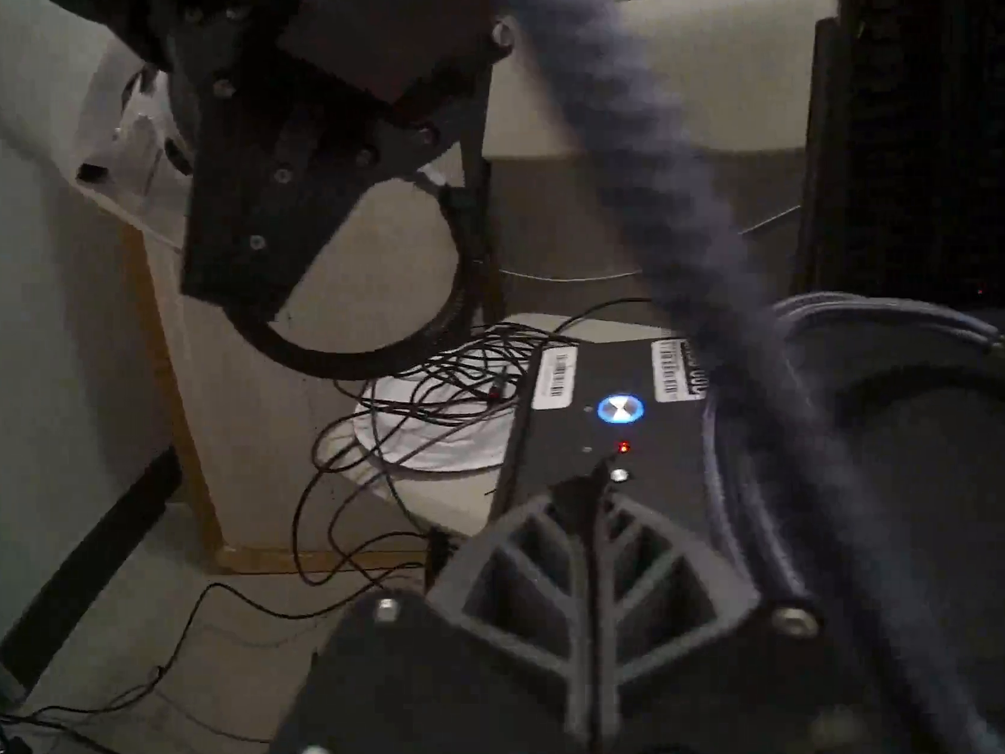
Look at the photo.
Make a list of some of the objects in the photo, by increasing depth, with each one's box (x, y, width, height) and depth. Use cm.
black electronic box: [492, 338, 217, 200], 22.8 cm
tangled black wire: [289, 297, 359, 290], 66.9 cm

